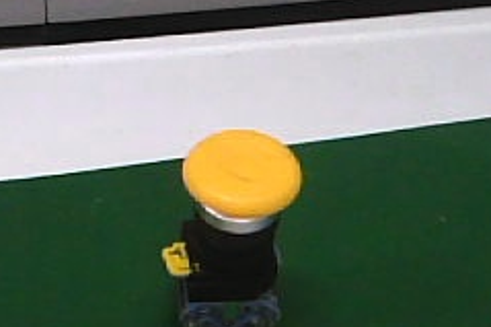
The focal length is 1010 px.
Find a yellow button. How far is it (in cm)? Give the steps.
Location: (241, 171)
Edges: (183, 174), (300, 174)
Size in pixels = 300 - 183 = 117 px
Actual size ≈ 3.7 cm
Depth = focal length * actual size / size in pixels = 1010 * 3.7 / 117 = 31.9 cm
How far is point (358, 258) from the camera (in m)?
0.397
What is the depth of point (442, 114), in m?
0.562
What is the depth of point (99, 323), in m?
0.371
